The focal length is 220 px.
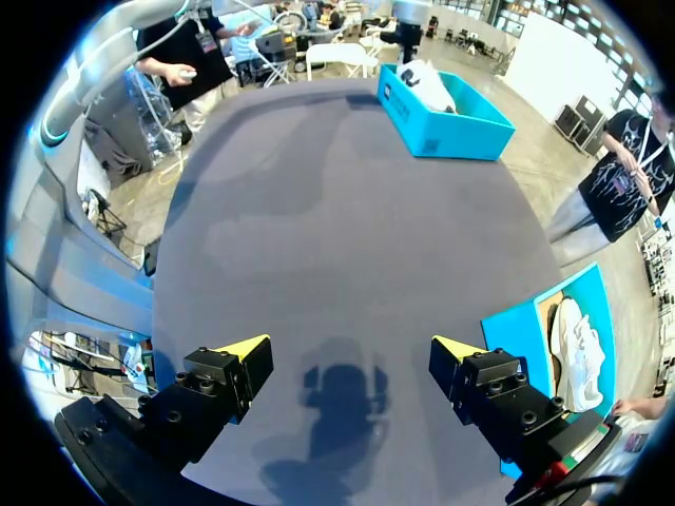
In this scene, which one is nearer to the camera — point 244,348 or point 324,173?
point 244,348

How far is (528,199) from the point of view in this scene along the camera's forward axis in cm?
157.5

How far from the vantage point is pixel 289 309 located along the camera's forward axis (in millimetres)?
345

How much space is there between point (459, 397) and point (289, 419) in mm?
312

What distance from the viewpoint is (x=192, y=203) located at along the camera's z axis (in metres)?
0.423

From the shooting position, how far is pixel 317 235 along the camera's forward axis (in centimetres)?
40.1

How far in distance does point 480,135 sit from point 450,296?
42.2 centimetres

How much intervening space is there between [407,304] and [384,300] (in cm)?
4.0

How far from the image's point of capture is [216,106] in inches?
24.72

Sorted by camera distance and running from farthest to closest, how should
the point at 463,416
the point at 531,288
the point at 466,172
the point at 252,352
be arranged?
the point at 466,172
the point at 531,288
the point at 252,352
the point at 463,416

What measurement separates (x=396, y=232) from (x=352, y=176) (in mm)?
162

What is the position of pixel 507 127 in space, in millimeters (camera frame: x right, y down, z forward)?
(415, -353, 405)

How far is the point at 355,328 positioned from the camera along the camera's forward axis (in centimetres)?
33.9

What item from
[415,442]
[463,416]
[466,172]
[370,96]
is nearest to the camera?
[463,416]

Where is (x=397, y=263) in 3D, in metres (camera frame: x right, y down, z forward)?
(0.079, 0.007, 0.386)

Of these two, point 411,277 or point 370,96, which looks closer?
point 411,277

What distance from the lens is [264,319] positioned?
33.5cm

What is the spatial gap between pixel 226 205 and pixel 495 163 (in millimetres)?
743

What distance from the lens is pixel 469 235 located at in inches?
16.49

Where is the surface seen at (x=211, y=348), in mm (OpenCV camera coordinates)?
(-244, 155, 306)

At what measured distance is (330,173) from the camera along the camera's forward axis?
465mm

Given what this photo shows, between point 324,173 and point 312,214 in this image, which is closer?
point 312,214

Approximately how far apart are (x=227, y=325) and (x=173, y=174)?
2101mm
